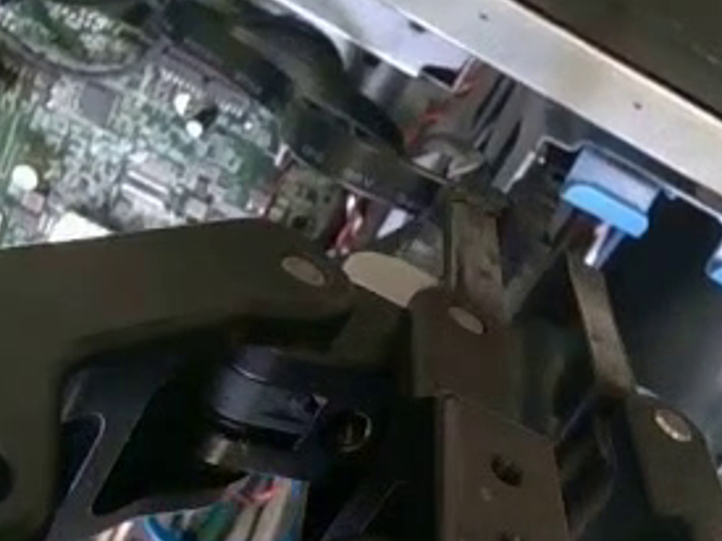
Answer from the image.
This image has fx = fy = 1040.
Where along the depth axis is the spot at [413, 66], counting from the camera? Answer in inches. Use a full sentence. The spot at [413, 66] is at a depth of 9.6 in.
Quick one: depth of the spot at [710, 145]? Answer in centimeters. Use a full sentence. The estimated depth of the spot at [710, 145] from the camera is 16.4 cm.
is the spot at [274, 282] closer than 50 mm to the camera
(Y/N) N.
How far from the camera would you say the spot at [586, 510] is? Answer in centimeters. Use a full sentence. In camera coordinates, the spot at [586, 510] has a depth of 11.4 cm.
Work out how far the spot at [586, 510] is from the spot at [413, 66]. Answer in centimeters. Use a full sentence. The distance from the spot at [586, 510] to the spot at [413, 66] is 14.9 cm.
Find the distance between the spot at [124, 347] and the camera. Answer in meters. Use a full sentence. Seen from the camera, the spot at [124, 347] lies at a depth of 0.091 m.
